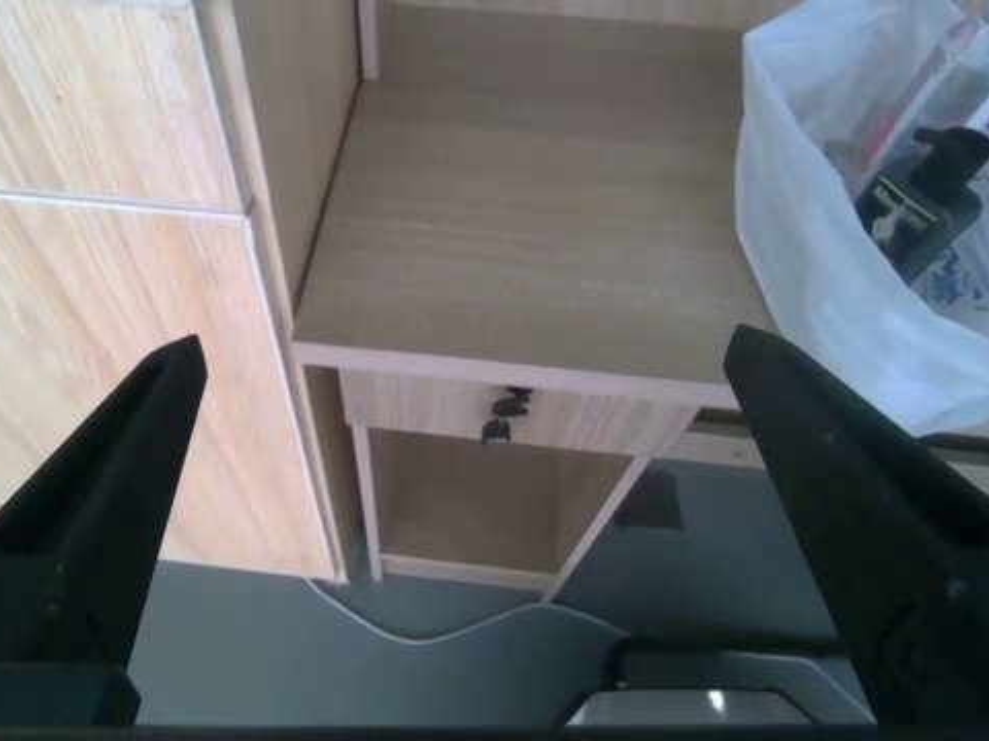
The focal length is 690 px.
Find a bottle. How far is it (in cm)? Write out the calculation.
Position in the image: (919, 204)
Edge pixels: (897, 159), (966, 228)
Span in the image = √((966 − 897)² + (228 − 159)²) = 98 px
True span ≈ 6.4 cm
Distance from the camera = focal length × true span / span in the image = 690 × 6.4 / 98 = 45.1 cm
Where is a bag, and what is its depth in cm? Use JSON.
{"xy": [932, 346], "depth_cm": 40.6}
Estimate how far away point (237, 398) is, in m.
0.609
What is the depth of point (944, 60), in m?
0.466
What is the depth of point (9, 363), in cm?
60.5
